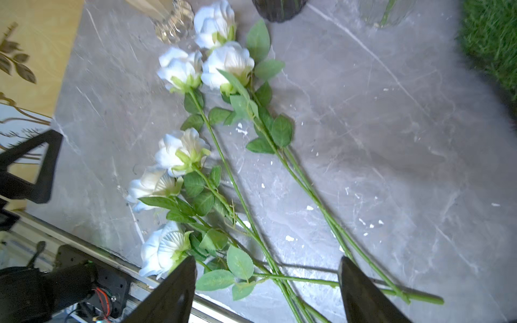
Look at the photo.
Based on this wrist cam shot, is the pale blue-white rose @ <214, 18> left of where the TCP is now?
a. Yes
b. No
a.
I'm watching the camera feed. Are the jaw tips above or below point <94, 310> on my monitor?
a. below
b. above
b.
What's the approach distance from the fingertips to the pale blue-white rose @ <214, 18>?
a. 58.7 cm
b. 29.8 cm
b.
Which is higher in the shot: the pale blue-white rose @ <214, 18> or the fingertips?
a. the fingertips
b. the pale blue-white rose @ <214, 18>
b.
